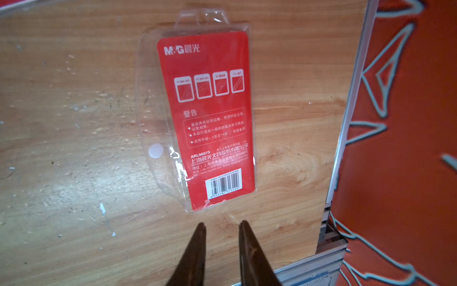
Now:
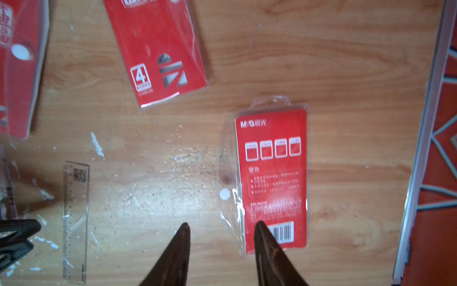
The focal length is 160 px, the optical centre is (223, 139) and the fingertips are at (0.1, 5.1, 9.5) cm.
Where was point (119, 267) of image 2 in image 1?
[28, 262]
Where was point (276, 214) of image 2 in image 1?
[221, 163]
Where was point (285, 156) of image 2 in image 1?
[227, 94]
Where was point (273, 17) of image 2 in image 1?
out of view
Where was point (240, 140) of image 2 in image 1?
[166, 74]
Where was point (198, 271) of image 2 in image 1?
[142, 240]
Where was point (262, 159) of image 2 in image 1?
[199, 99]
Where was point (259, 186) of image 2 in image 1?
[199, 133]
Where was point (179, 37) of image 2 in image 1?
out of view
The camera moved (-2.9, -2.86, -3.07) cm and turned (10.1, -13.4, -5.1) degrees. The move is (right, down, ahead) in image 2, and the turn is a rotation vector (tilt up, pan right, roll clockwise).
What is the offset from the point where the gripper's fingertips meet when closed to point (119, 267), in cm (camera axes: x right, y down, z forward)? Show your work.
Same point in image 1: (28, 262)
Lens distortion: small
Without the rotation = (28, 262) rotated by (-10.1, 13.4, 5.1) degrees = (74, 261)
Shift in x = 74 - 119 = -45 px
Pixels from centre = 74 - 223 = -149 px
Depth = (focal length × move right - pixels from centre × move ahead) / shift = (160 × (-2.9) - (-149) × (-3.07)) / (-45) = (-464 - 457.43) / (-45) = -921.43 / (-45) = 20.5 cm
Right of the camera ≈ -13.3 cm
Down from the camera ≈ 15.3 cm
From the fingertips = (right, down, depth) - fingertips = (-13.3, 15.3, 20.5) - (0.1, 5.1, 9.5) = (-13.4, 10.2, 11.0) cm
Would the fingertips close on that exact spot? no
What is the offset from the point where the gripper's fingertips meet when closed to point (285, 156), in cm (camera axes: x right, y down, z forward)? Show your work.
Same point in image 1: (227, 94)
Lens distortion: small, but non-square pixels can throw off triangulation
Depth by eye ≈ 18.1 cm
Right of the camera ≈ 7.1 cm
Down from the camera ≈ 1.8 cm
From the fingertips = (right, down, depth) - fingertips = (7.1, 1.8, 18.1) - (0.1, 5.1, 9.5) = (7.0, -3.3, 8.6) cm
Would the fingertips close on that exact spot? no
